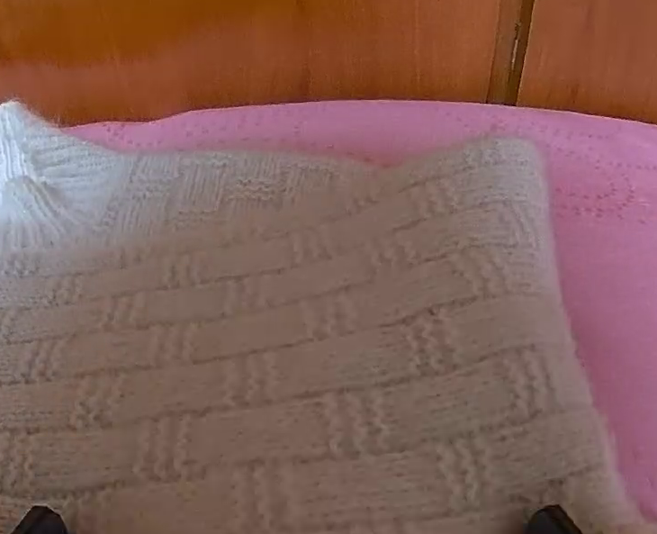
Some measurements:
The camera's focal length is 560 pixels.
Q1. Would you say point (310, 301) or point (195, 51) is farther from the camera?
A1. point (195, 51)

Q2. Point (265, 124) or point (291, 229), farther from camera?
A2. point (265, 124)

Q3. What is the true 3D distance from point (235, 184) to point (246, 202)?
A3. approx. 0.012 metres

